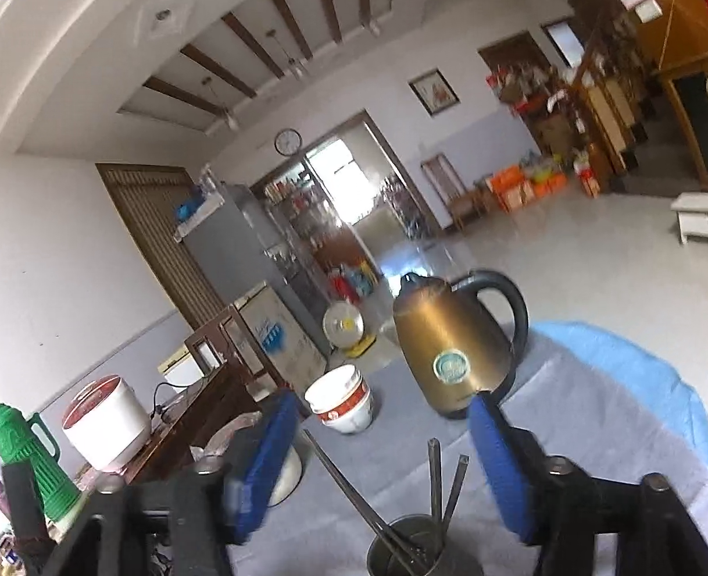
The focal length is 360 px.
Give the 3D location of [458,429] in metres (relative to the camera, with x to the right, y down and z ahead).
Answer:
(0.160, 0.218, 0.505)

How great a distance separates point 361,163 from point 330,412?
4.405 m

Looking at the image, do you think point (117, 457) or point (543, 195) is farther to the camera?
point (543, 195)

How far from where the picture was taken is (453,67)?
403.4cm

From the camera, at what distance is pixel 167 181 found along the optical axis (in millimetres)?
3322

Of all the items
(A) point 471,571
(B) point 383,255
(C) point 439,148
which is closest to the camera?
(A) point 471,571

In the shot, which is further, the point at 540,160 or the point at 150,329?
the point at 540,160

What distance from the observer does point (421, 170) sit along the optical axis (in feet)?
14.617

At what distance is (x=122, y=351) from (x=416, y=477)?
2.013 meters

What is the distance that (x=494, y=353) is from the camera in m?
0.501

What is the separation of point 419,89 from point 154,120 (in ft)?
10.703

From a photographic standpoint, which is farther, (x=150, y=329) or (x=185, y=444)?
(x=150, y=329)

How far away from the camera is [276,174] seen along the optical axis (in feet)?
14.882

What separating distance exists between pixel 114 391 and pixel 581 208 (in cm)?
336.8

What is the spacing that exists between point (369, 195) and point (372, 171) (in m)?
0.325

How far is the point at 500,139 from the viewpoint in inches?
167.16

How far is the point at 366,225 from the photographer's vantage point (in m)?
4.969

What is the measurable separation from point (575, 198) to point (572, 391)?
10.814 ft

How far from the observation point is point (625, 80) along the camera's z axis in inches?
81.38

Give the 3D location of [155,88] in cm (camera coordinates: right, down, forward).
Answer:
(-164.2, -162.1, 225.2)

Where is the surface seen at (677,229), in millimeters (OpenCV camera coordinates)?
(1834, -360, 1396)

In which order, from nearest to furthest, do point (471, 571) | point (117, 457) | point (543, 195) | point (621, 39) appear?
point (471, 571), point (117, 457), point (621, 39), point (543, 195)

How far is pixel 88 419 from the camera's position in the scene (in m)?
0.596
